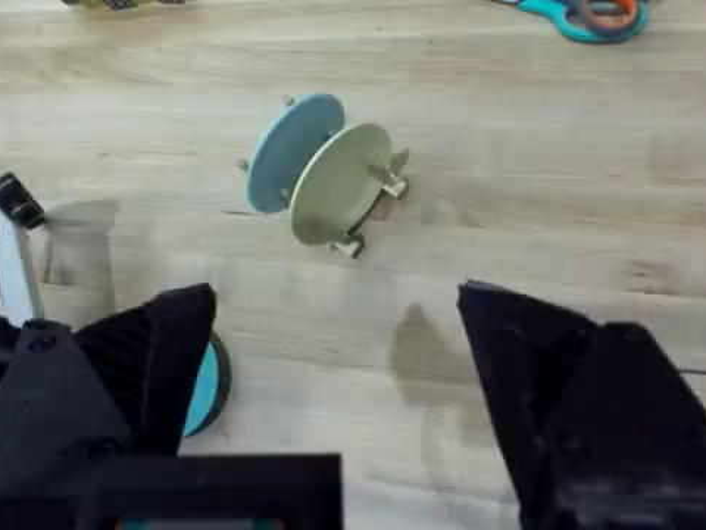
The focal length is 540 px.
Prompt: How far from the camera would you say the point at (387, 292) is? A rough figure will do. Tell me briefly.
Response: It's 486mm away.

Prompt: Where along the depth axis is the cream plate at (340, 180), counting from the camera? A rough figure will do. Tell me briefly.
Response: Somewhere near 436mm.

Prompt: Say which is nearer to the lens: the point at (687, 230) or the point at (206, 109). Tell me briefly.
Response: Closer: the point at (687, 230)

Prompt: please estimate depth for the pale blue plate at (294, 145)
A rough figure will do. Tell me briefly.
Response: Roughly 423mm from the viewpoint.

